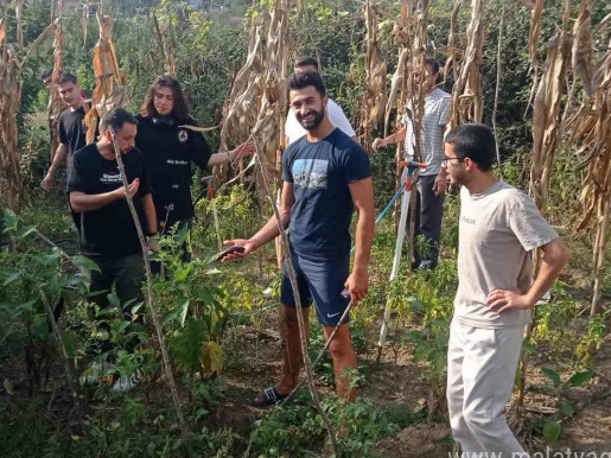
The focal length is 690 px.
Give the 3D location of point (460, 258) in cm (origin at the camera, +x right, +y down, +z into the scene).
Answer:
(63, 12, 288)

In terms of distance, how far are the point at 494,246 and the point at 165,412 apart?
181 centimetres

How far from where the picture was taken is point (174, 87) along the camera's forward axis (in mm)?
4454

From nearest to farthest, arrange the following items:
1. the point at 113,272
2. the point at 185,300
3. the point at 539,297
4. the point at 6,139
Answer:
the point at 539,297
the point at 185,300
the point at 113,272
the point at 6,139

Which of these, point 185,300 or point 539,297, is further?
point 185,300

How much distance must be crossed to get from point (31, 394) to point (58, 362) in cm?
40

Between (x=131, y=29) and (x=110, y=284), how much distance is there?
8.23m

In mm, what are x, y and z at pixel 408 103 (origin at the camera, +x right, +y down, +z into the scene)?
(586, -717, 4044)

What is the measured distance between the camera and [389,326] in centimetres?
470

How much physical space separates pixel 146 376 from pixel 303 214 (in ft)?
3.78

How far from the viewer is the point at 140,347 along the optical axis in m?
3.65

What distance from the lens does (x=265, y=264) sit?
5955mm

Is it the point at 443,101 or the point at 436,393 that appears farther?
the point at 443,101

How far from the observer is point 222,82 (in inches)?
374

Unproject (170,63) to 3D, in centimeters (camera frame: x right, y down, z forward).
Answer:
(-116, -142, 587)

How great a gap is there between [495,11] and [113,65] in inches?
221

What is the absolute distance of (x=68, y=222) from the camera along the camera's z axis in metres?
7.25

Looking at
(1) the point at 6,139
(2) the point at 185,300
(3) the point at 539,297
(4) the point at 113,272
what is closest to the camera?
(3) the point at 539,297

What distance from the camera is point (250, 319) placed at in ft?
14.9

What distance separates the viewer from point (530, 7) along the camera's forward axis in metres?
3.32

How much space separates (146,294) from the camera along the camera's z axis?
11.8 ft

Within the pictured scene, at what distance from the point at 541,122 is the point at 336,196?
3.14 feet
